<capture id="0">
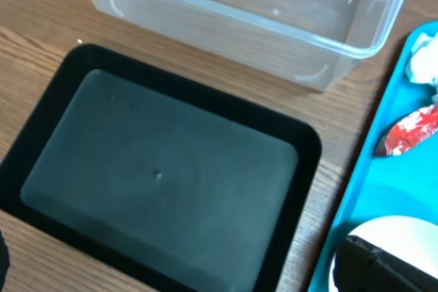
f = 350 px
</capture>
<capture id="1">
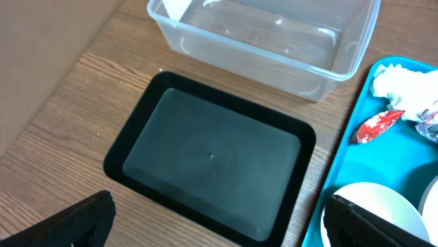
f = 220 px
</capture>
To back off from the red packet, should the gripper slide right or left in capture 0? Left.
